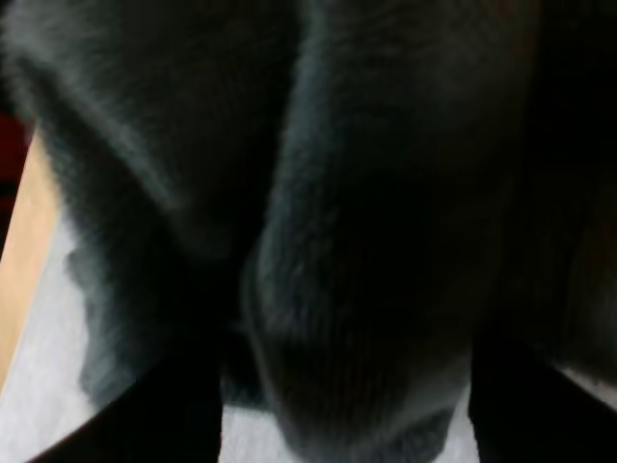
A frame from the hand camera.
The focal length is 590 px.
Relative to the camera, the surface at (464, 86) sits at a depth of 87 mm.
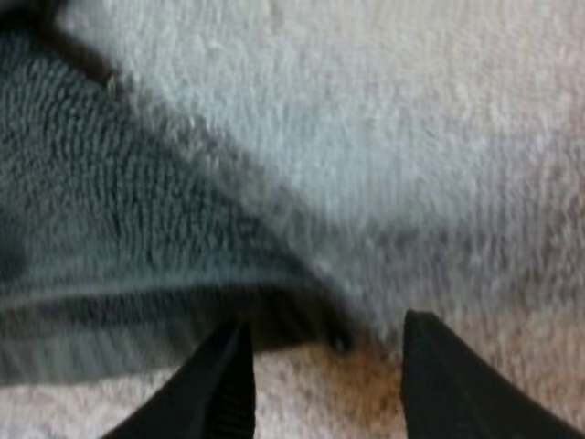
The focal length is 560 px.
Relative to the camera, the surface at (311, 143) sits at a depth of 122 mm.
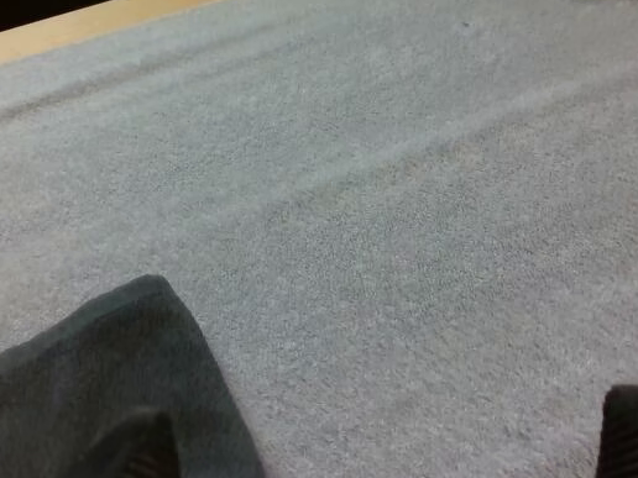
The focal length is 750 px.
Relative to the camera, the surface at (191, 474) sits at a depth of 294 mm.
